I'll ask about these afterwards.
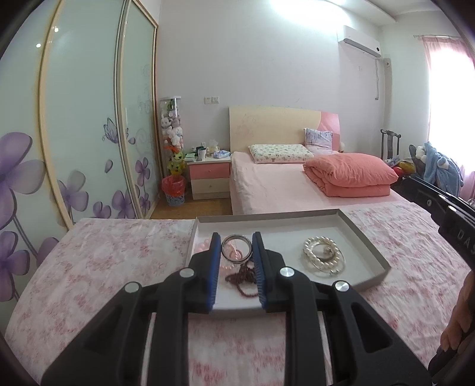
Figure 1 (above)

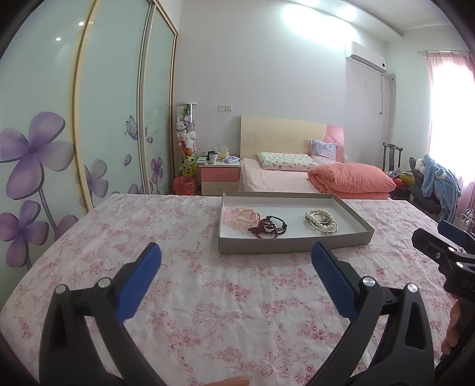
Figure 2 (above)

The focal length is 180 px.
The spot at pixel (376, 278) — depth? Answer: 22 centimeters
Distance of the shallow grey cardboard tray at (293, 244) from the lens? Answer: 30 centimeters
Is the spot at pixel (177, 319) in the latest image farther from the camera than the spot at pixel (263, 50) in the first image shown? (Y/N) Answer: N
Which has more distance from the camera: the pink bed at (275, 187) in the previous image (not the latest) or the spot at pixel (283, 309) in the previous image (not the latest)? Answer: The pink bed at (275, 187) in the previous image (not the latest)
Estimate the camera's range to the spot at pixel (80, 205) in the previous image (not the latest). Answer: 74 centimeters
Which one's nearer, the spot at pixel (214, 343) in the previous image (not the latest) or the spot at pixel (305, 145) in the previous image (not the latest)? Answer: The spot at pixel (214, 343) in the previous image (not the latest)
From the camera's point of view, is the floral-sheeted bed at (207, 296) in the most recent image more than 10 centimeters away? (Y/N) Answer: Y
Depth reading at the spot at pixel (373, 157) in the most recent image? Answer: 243 centimeters
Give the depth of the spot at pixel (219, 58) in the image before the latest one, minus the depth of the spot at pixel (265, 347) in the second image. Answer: 156 centimeters
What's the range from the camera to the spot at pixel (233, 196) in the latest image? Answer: 48 centimeters
